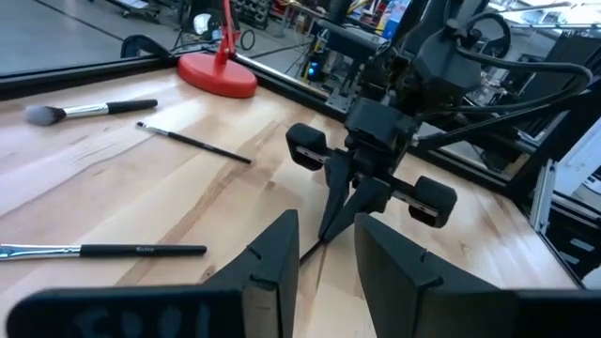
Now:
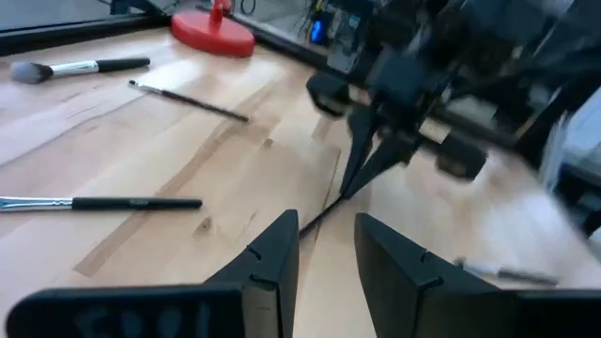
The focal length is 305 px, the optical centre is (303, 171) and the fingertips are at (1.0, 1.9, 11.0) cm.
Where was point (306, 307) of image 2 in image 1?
out of view
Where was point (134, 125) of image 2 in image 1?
[141, 168]
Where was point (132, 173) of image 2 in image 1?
[138, 218]
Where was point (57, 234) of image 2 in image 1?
[64, 283]
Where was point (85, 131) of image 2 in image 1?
[93, 175]
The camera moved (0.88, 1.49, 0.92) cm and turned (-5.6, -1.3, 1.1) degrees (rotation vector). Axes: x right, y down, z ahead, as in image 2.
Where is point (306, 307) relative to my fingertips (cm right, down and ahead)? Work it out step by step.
Same point in image 1: out of view, so can't triangulate
Depth by eye ≈ 20.3 cm
Right of the camera = (x − centre x) × depth ÷ focal length = (306 − 303) × 20.3 ÷ 305 = 0.2 cm
Down from the camera = (y − centre y) × depth ÷ focal length = (307 − 171) × 20.3 ÷ 305 = 9.1 cm
Offset = (right, down, depth) − fingertips = (0.2, 9.1, 20.3) − (1.0, 1.9, 11.0) = (-0.8, 7.2, 9.3) cm
Would the fingertips close on that exact spot? no
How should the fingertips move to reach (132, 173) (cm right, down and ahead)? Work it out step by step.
Same point in image 1: (138, 218)
Lens distortion: small
With the camera's turn undone = (138, 218) rotated by (5.6, 1.3, -1.1) degrees = (149, 190)
Disparity in x = 149 − 132 = 17 px
Pixels from centre = 149 − 303 = -154 px
Depth = (focal length × move right − pixels from centre × move ahead) ÷ disparity = (305 × 0.88 − (-154) × 0.92) ÷ 17 = (268.4 − (-141.68)) ÷ 17 = 410.08 ÷ 17 = 24.1 cm
Right of the camera = (x − centre x) × depth ÷ focal length = (132 − 303) × 24.1 ÷ 305 = -13.5 cm
Down from the camera = (y − centre y) × depth ÷ focal length = (173 − 171) × 24.1 ÷ 305 = 0.2 cm
Offset = (right, down, depth) − fingertips = (-13.5, 0.2, 24.1) − (1.0, 1.9, 11.0) = (-14.5, -1.7, 13.1) cm
Would the fingertips close on that exact spot? no
